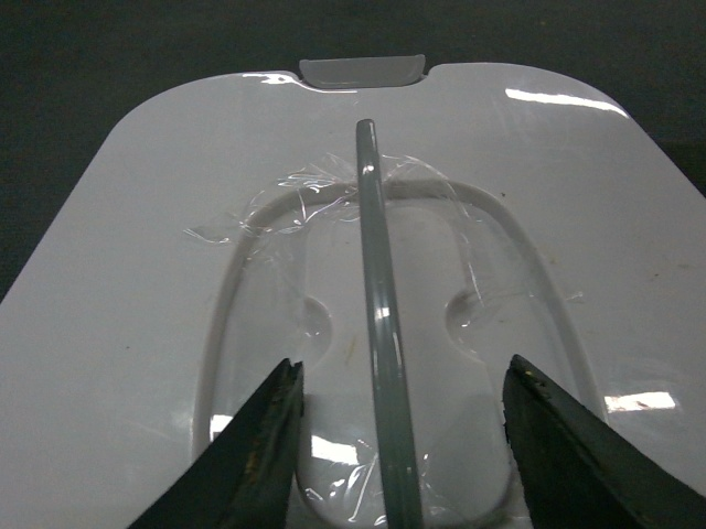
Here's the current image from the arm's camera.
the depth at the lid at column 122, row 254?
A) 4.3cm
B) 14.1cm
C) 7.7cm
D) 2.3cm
B)
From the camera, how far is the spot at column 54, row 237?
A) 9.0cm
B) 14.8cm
B)
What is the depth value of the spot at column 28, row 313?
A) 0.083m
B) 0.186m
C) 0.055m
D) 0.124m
D)
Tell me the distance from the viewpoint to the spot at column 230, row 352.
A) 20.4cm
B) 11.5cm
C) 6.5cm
B)
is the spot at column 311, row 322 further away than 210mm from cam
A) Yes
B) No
B)
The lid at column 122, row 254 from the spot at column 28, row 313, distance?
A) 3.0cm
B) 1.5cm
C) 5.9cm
A)
